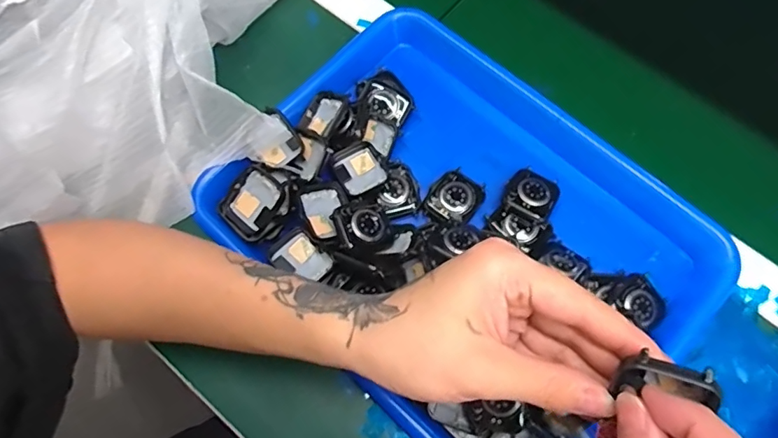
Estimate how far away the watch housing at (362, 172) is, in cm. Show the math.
Edge pixels: (338, 181), (382, 158)
Actual size: about 3.8 cm
Size in the image = sqrt((382 - 338)^2 + (181 - 158)^2) = 50 px
Focal length: about 500 px
Distance = focal length * actual size / size in the image = 500 * 3.8 / 50 = 38.0 cm
